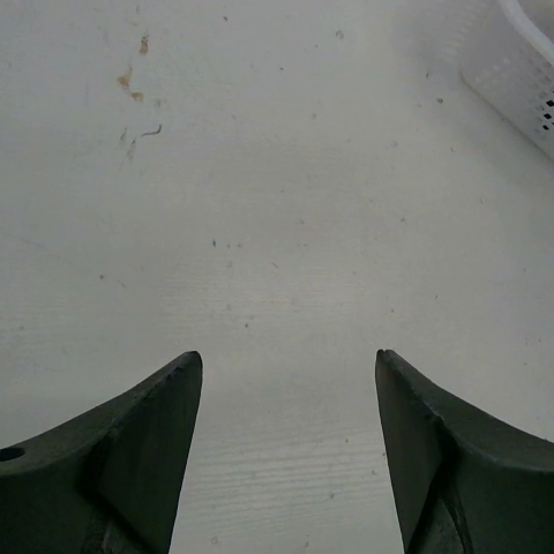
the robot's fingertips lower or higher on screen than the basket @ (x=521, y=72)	lower
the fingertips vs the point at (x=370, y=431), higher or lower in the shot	higher
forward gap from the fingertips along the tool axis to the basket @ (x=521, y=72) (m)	0.282
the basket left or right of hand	right
